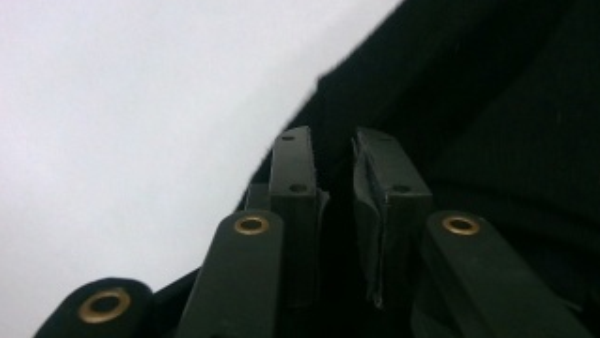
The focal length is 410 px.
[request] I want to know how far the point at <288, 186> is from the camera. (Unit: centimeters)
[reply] Approximately 8.7 centimeters.
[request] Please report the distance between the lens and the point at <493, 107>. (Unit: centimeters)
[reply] Maybe 17.1 centimeters.
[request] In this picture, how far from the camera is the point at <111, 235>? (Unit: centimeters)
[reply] It's 15.0 centimeters away.
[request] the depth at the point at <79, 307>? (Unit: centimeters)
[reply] 6.0 centimeters, roughly.
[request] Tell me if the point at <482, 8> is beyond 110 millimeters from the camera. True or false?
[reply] true
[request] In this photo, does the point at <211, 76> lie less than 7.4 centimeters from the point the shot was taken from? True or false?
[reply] false
